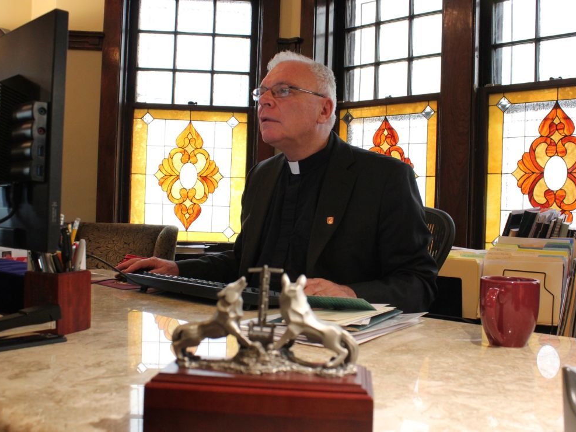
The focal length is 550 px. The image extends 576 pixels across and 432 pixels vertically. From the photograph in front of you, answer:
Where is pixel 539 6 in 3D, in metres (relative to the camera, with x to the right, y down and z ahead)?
(1.58, -1.32, 3.41)

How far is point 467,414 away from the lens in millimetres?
595

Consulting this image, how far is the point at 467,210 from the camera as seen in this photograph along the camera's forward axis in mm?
3546

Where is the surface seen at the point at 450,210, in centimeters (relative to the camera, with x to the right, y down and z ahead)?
(108, -4, 360)

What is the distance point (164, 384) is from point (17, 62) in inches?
27.4

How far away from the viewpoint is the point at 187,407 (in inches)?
19.2

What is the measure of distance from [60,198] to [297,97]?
1220mm

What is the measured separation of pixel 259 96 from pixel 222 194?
2258mm

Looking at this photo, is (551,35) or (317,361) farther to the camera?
(551,35)

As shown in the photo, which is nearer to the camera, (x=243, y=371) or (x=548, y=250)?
(x=243, y=371)

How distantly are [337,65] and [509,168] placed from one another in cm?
156

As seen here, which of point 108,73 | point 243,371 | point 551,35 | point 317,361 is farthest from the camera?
point 108,73

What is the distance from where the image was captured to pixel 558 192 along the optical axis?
327cm

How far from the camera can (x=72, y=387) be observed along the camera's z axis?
0.67m

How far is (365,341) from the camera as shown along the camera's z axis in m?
0.91

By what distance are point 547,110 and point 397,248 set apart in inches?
88.0

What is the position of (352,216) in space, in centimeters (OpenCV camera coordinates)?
(21, 0, 176)

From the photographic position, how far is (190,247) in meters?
4.09

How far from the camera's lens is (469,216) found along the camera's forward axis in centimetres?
357

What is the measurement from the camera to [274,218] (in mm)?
2060

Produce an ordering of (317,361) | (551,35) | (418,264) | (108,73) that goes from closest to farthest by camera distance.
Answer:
1. (317,361)
2. (418,264)
3. (551,35)
4. (108,73)

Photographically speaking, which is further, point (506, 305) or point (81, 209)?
point (81, 209)

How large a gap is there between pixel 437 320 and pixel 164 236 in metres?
2.38
